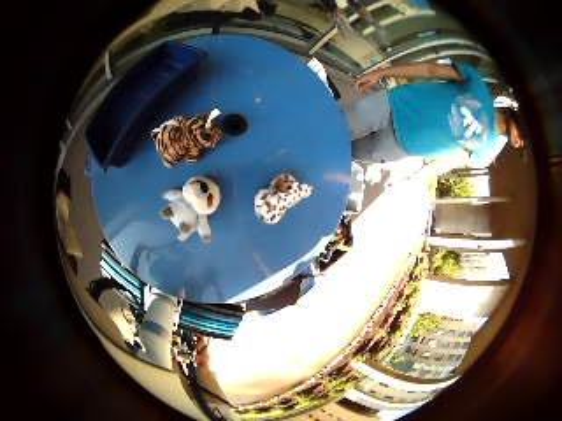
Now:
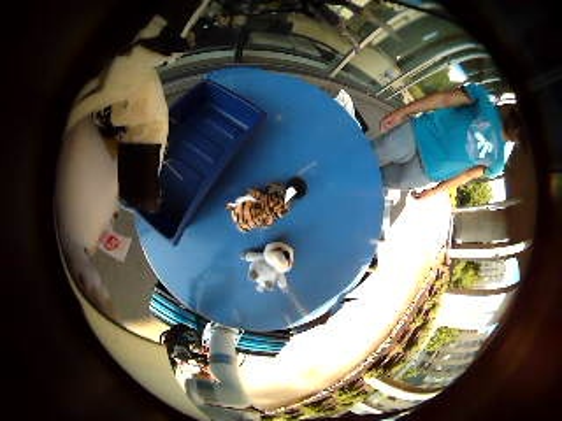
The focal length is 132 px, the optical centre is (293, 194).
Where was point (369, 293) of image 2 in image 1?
[343, 273]
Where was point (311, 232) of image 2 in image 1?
[250, 175]
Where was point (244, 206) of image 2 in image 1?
[165, 129]
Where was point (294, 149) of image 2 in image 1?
[238, 89]
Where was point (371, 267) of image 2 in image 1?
[345, 245]
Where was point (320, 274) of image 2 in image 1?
[263, 231]
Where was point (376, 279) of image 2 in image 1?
[352, 260]
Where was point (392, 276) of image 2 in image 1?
[369, 258]
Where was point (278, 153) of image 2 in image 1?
[219, 91]
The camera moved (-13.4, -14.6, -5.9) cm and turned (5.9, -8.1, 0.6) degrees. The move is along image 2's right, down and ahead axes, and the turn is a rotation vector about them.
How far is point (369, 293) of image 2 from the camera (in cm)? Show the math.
In image 1: (343, 273)
Lens distortion: too large to triangulate
Depth ≈ 170.0 cm
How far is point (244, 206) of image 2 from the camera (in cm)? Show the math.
In image 1: (165, 129)
Lens distortion: too large to triangulate
Depth ≈ 30.2 cm
